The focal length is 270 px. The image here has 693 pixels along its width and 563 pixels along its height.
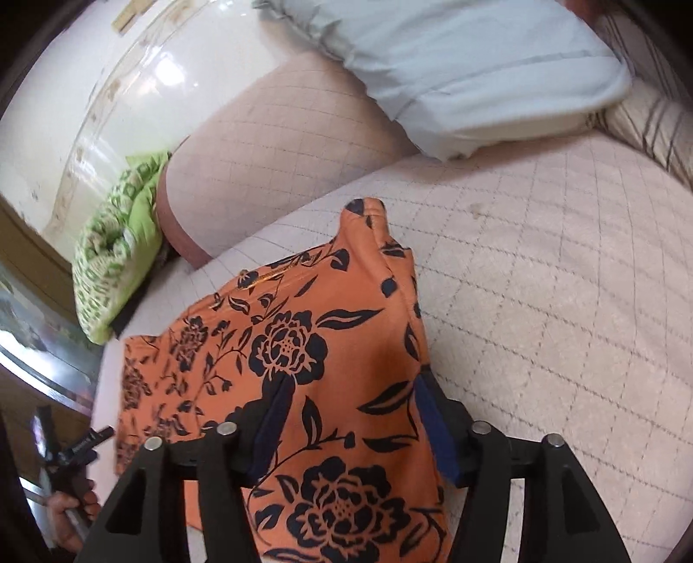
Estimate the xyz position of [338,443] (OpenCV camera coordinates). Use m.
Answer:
(-0.007, 0.081, 0.139)

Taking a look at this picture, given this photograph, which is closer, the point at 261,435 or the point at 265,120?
the point at 261,435

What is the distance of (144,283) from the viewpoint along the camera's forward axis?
56.2 cm

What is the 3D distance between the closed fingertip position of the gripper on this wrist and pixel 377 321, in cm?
4.5

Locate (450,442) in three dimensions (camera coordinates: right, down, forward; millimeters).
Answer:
(32, 44, 72)

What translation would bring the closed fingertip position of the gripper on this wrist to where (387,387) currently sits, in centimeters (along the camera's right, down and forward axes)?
(2.0, 1.1, 1.7)

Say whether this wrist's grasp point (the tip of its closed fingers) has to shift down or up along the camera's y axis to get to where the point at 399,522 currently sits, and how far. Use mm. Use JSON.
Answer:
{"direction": "down", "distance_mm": 73}

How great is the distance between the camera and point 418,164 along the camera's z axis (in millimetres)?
270

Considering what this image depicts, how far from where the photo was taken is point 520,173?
18.9 cm

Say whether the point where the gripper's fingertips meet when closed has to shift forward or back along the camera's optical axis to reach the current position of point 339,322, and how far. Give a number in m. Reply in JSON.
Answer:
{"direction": "forward", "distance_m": 0.047}

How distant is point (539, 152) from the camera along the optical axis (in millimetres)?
189

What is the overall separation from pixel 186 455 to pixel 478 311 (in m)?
0.170

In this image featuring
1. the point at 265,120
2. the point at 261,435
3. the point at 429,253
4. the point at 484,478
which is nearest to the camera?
the point at 484,478

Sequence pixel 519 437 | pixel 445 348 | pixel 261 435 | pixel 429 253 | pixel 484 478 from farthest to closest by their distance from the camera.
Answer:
pixel 429 253
pixel 445 348
pixel 519 437
pixel 261 435
pixel 484 478

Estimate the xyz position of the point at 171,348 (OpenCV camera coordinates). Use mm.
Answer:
(-246, 61, 302)

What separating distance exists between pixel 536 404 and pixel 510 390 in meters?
0.019

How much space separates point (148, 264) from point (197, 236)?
0.501 ft

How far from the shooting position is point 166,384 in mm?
266

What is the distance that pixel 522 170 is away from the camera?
0.621ft

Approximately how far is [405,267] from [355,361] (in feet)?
0.230

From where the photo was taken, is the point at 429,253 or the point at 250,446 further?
the point at 429,253

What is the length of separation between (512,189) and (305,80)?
1.130 feet

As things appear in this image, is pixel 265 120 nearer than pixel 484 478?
No

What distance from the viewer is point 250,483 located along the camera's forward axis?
63mm

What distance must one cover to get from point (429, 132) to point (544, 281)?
15.5 cm

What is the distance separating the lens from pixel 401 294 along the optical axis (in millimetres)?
163

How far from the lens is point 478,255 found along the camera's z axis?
0.579ft
